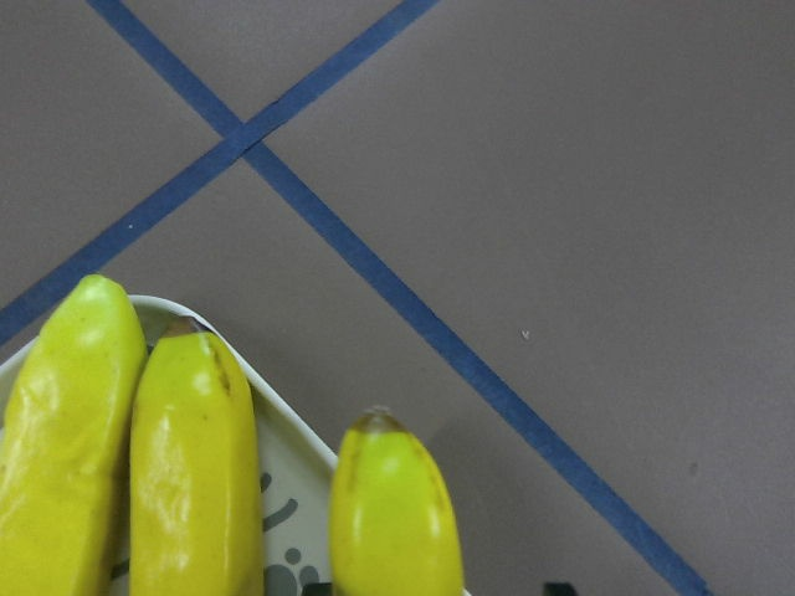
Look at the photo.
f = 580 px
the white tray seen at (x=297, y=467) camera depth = 19 cm
